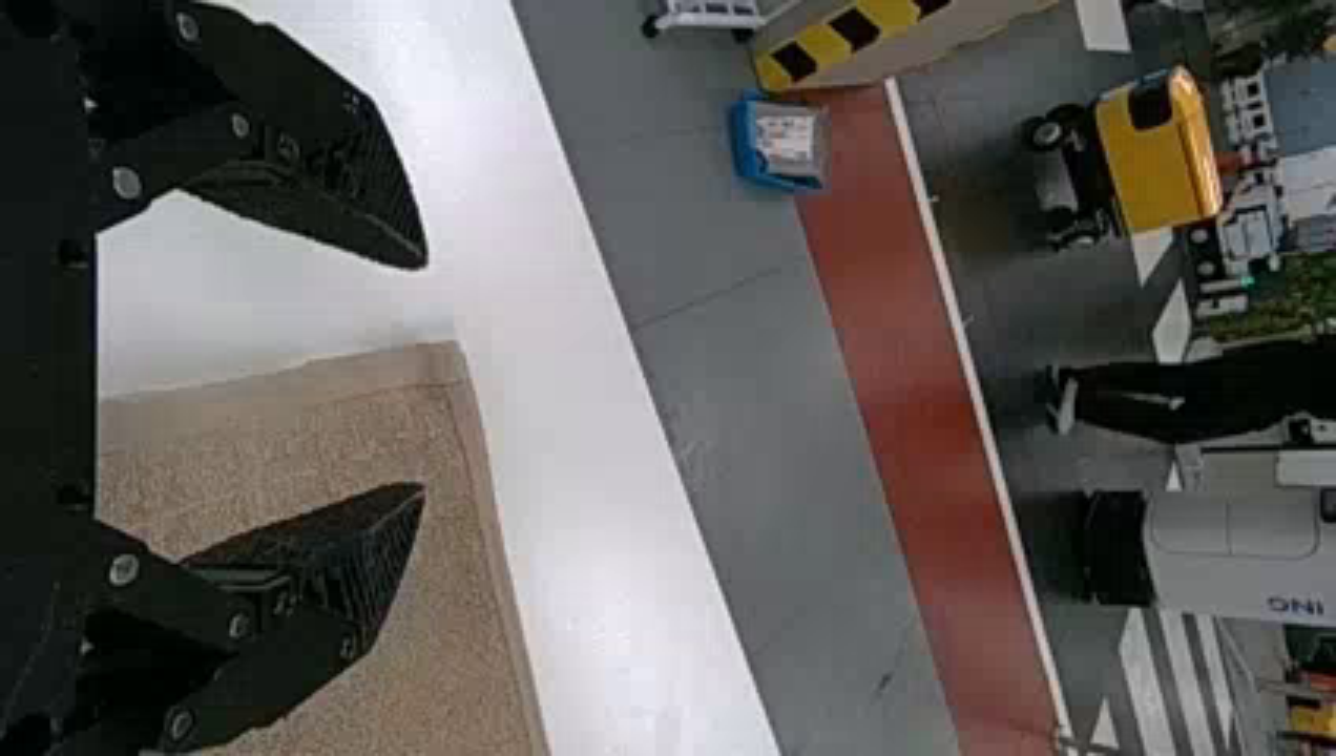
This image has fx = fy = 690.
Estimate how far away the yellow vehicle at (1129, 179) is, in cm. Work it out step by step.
True span: about 73.8 cm
Opposite edges: (1106, 93), (1143, 230)
Span in the image = sqrt((1143 - 1106)^2 + (230 - 93)^2) = 142 px
Depth = focal length * true span / span in the image = 690 * 73.8 / 142 = 358.6 cm
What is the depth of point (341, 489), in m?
0.263
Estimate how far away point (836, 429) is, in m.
1.997
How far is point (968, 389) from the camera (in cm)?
273.6
